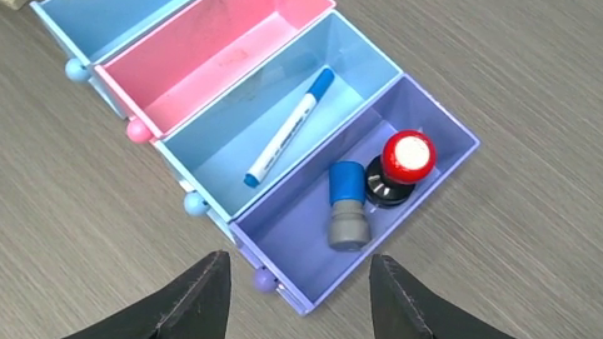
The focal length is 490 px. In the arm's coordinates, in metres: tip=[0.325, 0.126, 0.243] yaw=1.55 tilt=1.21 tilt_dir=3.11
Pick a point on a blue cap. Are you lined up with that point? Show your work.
Blue cap: pixel (348, 178)
Going straight down, the gripper lands at: (287, 331)
Offset right in the picture: about 0.042 m
Offset up in the picture: about 0.109 m
Picture right, in the arm's axes = (cos(yaw), sin(yaw)) = (cos(1.55), sin(1.55)) = (0.021, 1.000)
Picture up, in the arm's axes = (-sin(yaw), cos(yaw)) = (-1.000, 0.021)
Move = offset right * picture right + offset up * picture up = 0.042 * (0.021, 1.000) + 0.109 * (-1.000, 0.021) = (-0.108, 0.044) m
Target = tip + move = (0.325, 0.126) + (-0.108, 0.044) = (0.217, 0.170) m
Distance to move = sqrt((-0.108)^2 + 0.044^2) = 0.117 m
Lined up (within 0.02 m)? 0.117 >= 0.02, so no
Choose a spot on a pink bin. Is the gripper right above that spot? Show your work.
Pink bin: pixel (175, 69)
Going straight down, the gripper lands at: (287, 331)
Offset right in the picture: about -0.097 m
Offset up in the picture: about 0.206 m
Picture right, in the arm's axes = (cos(yaw), sin(yaw)) = (cos(1.55), sin(1.55)) = (0.021, 1.000)
Picture up, in the arm's axes = (-sin(yaw), cos(yaw)) = (-1.000, 0.021)
Move = offset right * picture right + offset up * picture up = -0.097 * (0.021, 1.000) + 0.206 * (-1.000, 0.021) = (-0.208, -0.093) m
Target = tip + move = (0.325, 0.126) + (-0.208, -0.093) = (0.117, 0.033) m
Distance to move = sqrt((-0.208)^2 + (-0.093)^2) = 0.228 m
Lined up (within 0.02 m)? 0.228 >= 0.02, so no
